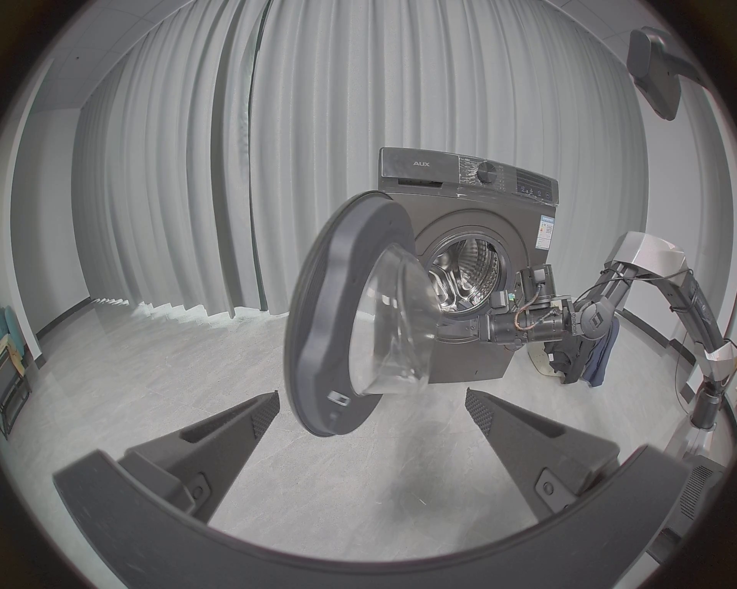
Question: Is the spot at pixel (466, 457) more in the foreground than the spot at pixel (334, 128)? Return a boolean.
Answer: True

Question: Distance of the spot at pixel (238, 203) from the lens, in centimetres?
Answer: 97.5

Question: Find the depth of the spot at pixel (324, 178). Measure in centimetres.
Answer: 96.8

